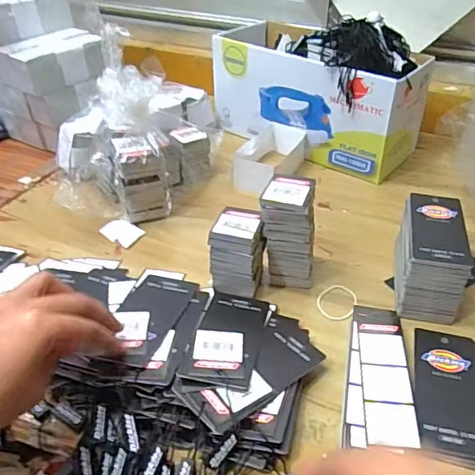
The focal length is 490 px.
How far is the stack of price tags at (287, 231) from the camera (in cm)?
44.0
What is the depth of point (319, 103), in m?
0.609
